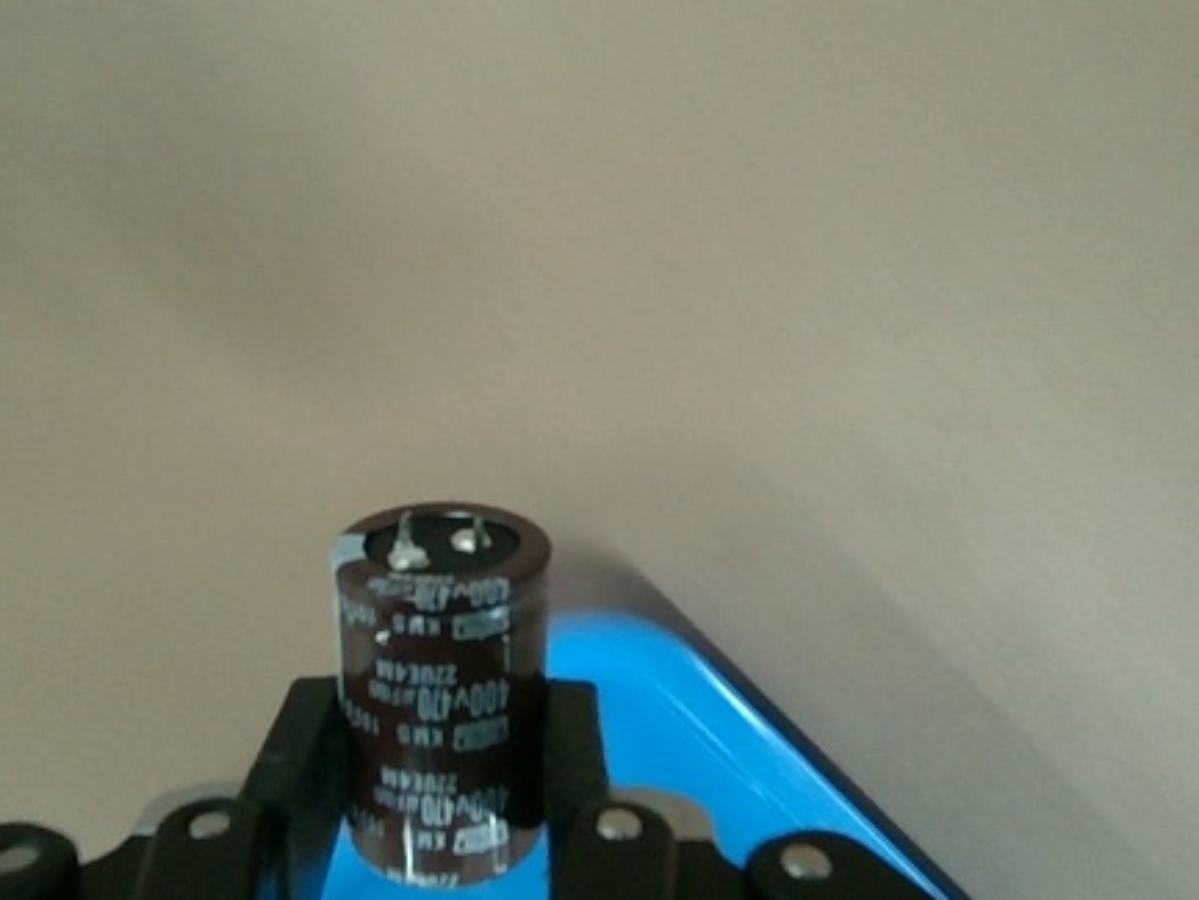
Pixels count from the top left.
**Looking at the dark cylindrical capacitor, how wide is it?**
2.7 cm.

**How long is the dark cylindrical capacitor at its longest point?**
5.1 cm.

